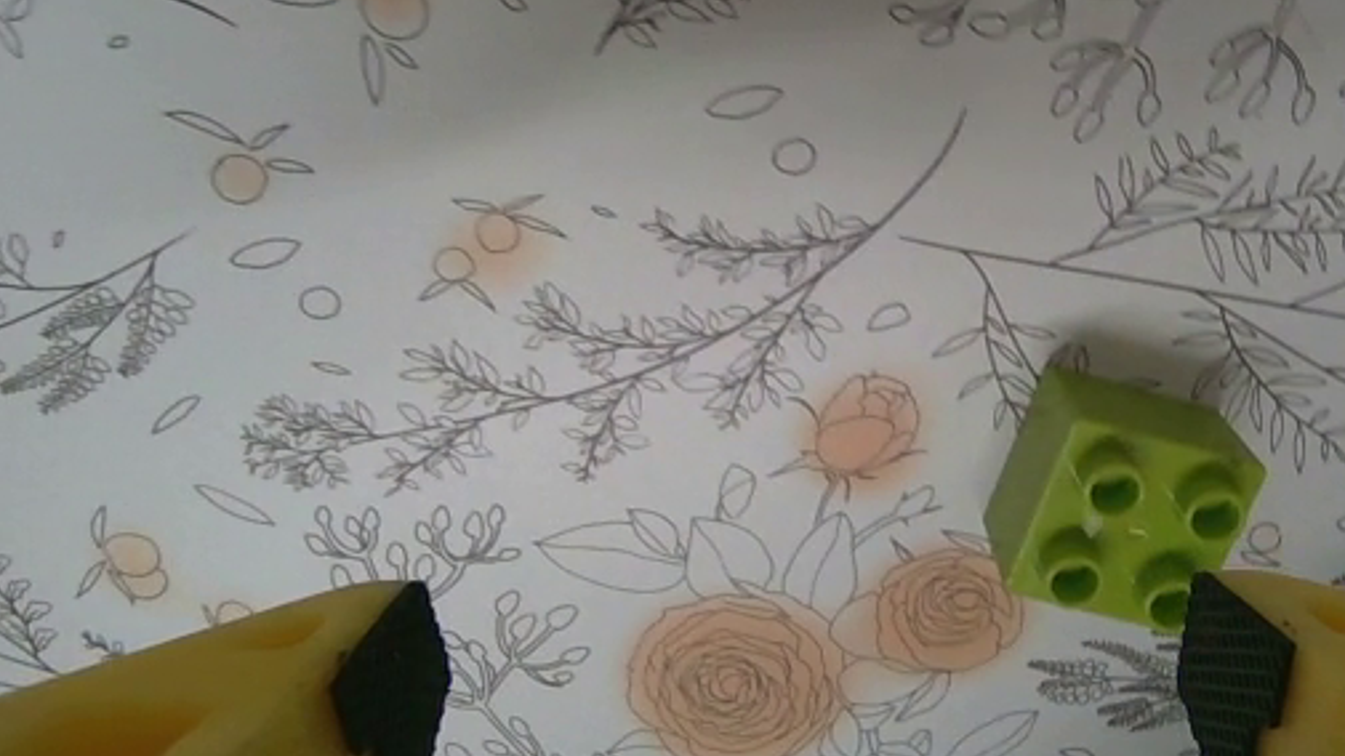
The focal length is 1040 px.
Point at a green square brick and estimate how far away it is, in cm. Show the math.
Position in the image: (1127, 483)
Opposite edges: (1010, 458), (1229, 548)
Apparent size = sqrt((1229 - 1010)^2 + (548 - 458)^2) = 237 px
Actual size ≈ 3.5 cm
Depth = focal length * actual size / apparent size = 1040 * 3.5 / 237 = 15.4 cm
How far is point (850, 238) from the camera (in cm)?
16.4
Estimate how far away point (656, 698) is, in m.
0.189
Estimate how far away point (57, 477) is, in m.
0.175
